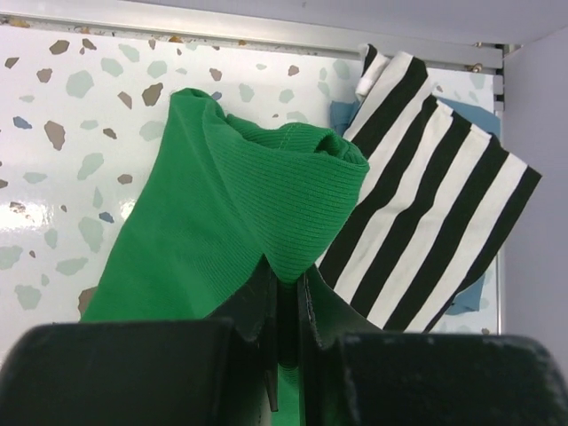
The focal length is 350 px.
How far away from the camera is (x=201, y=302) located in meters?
0.206

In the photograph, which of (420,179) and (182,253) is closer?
(182,253)

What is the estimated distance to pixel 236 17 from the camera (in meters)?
0.285

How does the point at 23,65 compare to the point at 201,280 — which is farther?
the point at 23,65

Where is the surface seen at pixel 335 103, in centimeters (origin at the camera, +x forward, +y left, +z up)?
(30.1, -3.8, 9.9)

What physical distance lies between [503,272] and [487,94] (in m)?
0.205

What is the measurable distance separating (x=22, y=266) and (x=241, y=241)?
0.177 m

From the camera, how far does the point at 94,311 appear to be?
0.237m

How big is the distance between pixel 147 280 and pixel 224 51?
0.189 metres

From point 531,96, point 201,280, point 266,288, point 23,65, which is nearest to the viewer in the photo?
point 266,288

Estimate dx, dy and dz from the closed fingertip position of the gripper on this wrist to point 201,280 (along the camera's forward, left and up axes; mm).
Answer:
(55, 51, -18)

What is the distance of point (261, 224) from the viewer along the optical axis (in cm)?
12.5

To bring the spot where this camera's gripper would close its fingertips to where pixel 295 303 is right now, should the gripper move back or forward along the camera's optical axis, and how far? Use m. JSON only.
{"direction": "back", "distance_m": 0.043}

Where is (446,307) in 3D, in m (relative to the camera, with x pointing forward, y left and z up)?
(0.303, -0.136, -0.078)

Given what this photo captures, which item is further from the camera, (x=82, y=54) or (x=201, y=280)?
(x=82, y=54)

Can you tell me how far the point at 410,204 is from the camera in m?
0.296

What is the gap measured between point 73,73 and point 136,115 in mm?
50

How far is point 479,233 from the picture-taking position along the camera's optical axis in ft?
0.979

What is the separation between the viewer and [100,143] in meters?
0.257

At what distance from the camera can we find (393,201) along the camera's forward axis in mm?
290

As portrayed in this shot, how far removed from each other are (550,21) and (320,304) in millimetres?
417

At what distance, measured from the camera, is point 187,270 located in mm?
217

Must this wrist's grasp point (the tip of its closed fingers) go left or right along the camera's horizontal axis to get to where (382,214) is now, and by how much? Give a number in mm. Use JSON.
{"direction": "right", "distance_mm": 77}

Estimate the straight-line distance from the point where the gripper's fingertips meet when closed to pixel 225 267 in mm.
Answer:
53

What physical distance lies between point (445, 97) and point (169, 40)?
26.5cm

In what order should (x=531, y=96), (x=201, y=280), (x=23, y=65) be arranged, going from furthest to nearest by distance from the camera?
(x=531, y=96), (x=23, y=65), (x=201, y=280)

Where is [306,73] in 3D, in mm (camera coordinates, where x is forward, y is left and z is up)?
(305, -14, 128)
